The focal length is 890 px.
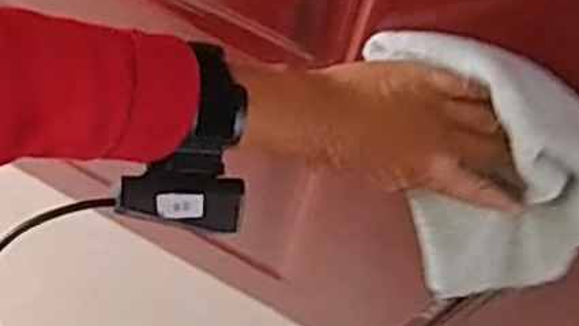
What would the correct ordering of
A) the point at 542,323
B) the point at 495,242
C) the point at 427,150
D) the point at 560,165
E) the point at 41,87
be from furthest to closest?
the point at 542,323, the point at 495,242, the point at 427,150, the point at 560,165, the point at 41,87

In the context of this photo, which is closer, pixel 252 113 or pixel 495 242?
pixel 252 113

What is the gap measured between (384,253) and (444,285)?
1.737ft

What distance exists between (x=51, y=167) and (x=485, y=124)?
88.9 centimetres

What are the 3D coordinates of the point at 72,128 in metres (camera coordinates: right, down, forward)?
(-0.102, -0.016, 0.413)

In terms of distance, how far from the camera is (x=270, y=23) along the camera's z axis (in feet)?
1.977

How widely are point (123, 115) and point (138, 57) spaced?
0.031 metres

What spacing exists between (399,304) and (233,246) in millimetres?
226

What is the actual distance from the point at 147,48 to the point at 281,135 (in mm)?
95

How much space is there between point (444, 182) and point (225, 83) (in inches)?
5.70

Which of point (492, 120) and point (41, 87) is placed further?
point (492, 120)

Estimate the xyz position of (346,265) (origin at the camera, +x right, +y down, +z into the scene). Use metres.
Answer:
(0.071, 0.127, 1.122)

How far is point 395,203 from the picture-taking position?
104.0cm

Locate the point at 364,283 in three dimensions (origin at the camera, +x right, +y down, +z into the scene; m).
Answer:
(0.094, 0.151, 1.142)

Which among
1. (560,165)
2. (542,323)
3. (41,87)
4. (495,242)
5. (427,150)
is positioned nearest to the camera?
(41,87)

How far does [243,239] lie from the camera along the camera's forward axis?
45.12 inches

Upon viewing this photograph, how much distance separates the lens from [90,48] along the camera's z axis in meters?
0.428

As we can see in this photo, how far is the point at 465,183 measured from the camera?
535 millimetres

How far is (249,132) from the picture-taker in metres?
0.482

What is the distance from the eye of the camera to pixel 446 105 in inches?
20.04

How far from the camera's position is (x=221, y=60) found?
0.464 meters

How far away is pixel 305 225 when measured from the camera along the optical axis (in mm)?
1089

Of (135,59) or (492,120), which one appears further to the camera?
(492,120)
